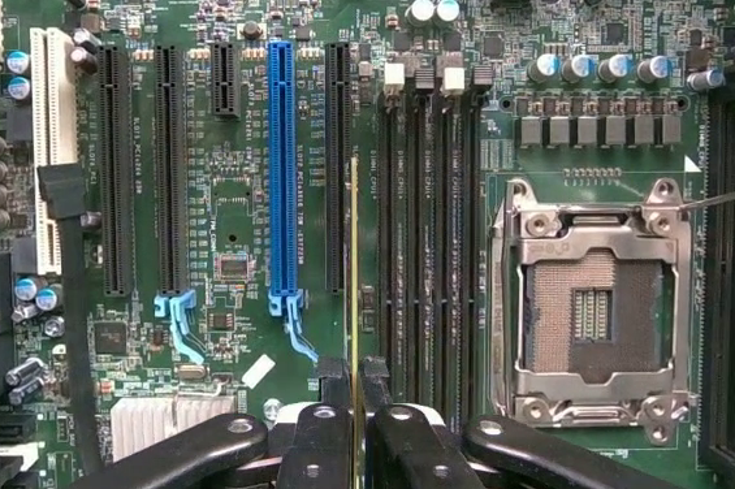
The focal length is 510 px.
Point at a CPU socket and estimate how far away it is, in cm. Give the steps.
Position in the image: (592, 286)
Opposite edges: (588, 426), (591, 205)
Size in pixels = √((591 - 588)² + (426 - 205)²) = 221 px
Physical size ≈ 8.4 cm
Distance from the camera = focal length × physical size / size in pixels = 510 × 8.4 / 221 = 19.4 cm
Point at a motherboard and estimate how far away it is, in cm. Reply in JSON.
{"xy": [401, 146], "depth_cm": 19.1}
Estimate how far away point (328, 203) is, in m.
0.19
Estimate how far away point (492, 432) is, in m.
0.10
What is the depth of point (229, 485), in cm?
9.2
